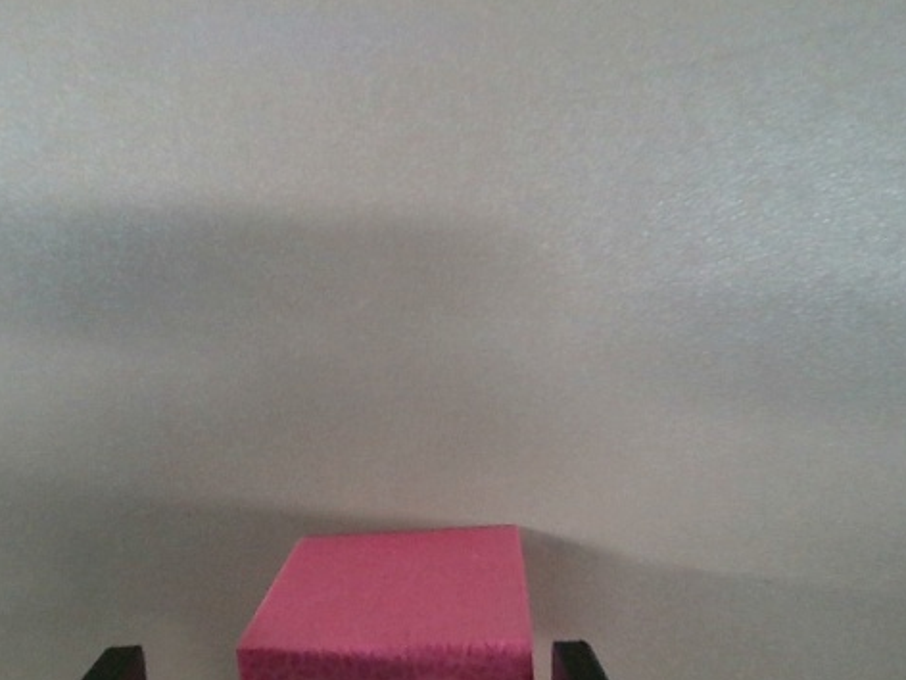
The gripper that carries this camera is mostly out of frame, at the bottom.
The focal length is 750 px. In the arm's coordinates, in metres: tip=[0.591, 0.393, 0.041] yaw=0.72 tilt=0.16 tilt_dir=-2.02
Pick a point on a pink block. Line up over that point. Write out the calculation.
Pink block: at (384, 652)
Spot straight below the gripper: (351, 657)
Offset right in the image ≈ 0.011 m
Offset up in the image ≈ 0.012 m
Image right, in the arm's axes = (cos(yaw), sin(yaw)) = (cos(0.72), sin(0.72)) = (0.752, 0.659)
Image up, in the arm's axes = (-sin(yaw), cos(yaw)) = (-0.659, 0.752)
Move = offset right × image right + offset up × image up = 0.011 × (0.752, 0.659) + 0.012 × (-0.659, 0.752) = (0.000, 0.016) m
Target = tip + move = (0.591, 0.393) + (0.000, 0.016) = (0.591, 0.409) m
Length of the move = √(0.000² + 0.016²) = 0.016 m
Lined up before the move (within 0.02 m)? 0.016 < 0.02, so yes
